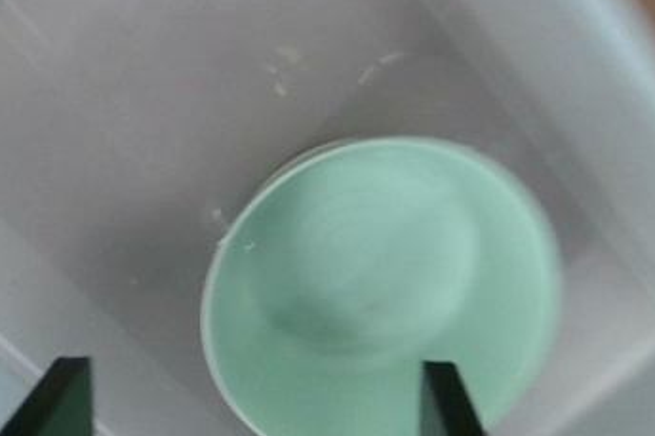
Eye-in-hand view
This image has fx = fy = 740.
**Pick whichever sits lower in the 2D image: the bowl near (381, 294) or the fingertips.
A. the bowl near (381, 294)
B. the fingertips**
B

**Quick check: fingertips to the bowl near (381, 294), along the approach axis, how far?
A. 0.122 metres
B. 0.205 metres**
A

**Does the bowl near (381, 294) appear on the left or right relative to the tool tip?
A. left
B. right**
B

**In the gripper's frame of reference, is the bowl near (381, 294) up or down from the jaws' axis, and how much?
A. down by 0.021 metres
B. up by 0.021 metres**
A

